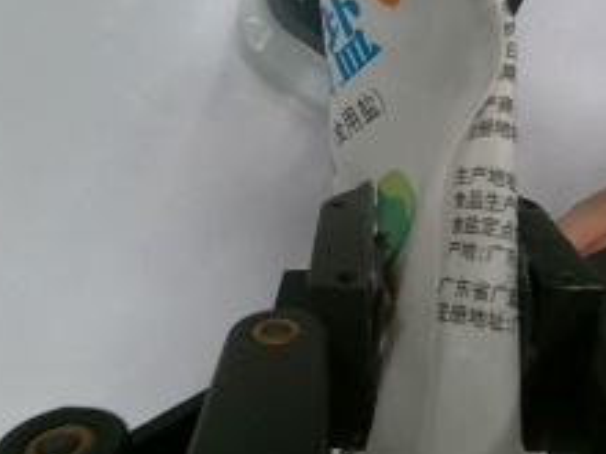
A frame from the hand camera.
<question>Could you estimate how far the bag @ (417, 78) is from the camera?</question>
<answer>Estimated at 9.9 cm.</answer>
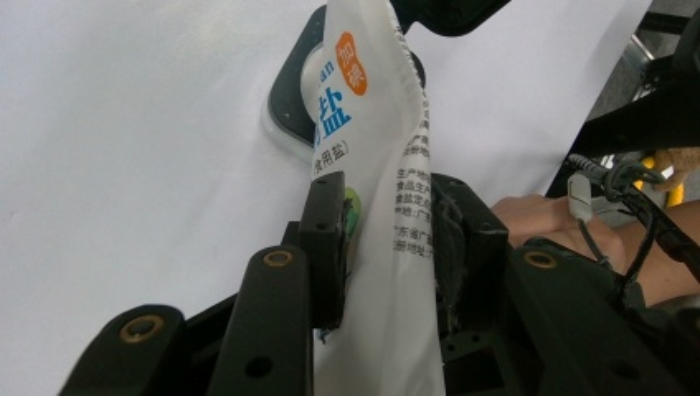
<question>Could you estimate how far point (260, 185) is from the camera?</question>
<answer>Estimated at 25.7 cm.</answer>
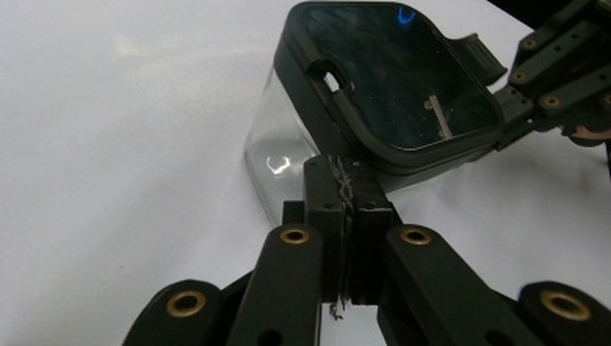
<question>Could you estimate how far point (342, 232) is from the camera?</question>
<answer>Estimated at 7.8 cm.</answer>
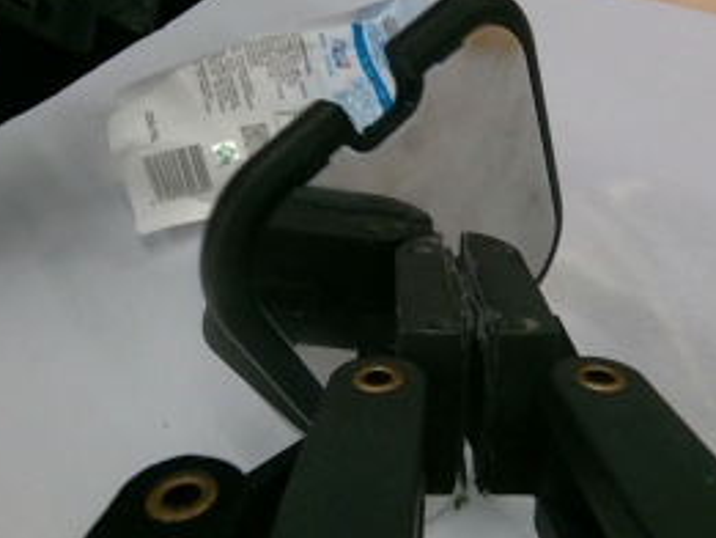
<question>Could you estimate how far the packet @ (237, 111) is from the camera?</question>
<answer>Estimated at 33.9 cm.</answer>
